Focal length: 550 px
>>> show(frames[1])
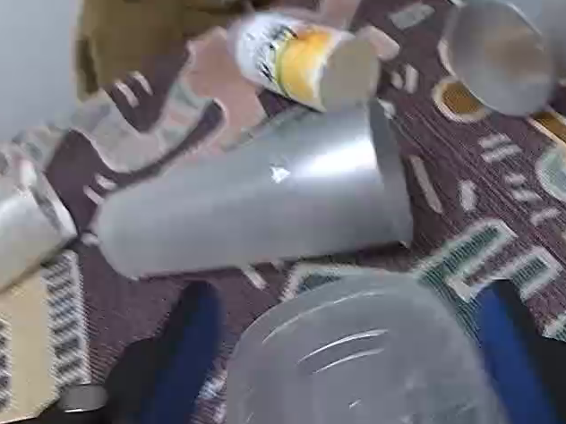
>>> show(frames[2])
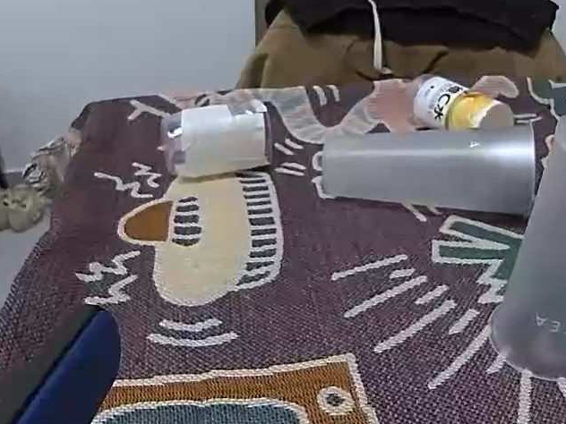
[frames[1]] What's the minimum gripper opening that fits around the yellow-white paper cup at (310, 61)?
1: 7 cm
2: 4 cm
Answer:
1
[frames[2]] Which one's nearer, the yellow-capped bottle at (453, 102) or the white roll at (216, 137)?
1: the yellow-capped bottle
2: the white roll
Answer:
2
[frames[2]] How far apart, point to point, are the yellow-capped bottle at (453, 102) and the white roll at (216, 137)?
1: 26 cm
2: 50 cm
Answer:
1
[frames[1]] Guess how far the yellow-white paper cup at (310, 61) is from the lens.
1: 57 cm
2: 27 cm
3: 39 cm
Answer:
3
